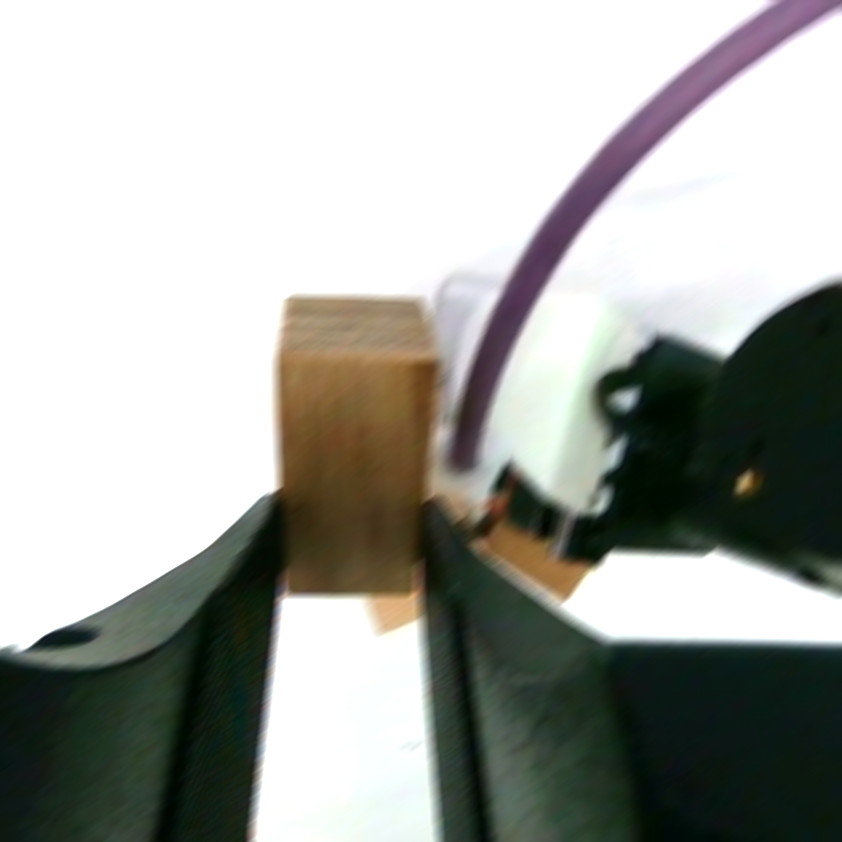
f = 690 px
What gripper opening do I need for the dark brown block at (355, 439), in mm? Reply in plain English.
The dark brown block at (355, 439): about 29 mm.

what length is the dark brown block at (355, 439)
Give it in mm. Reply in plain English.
close to 63 mm

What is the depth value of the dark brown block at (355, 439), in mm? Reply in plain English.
The camera is 131 mm from the dark brown block at (355, 439).

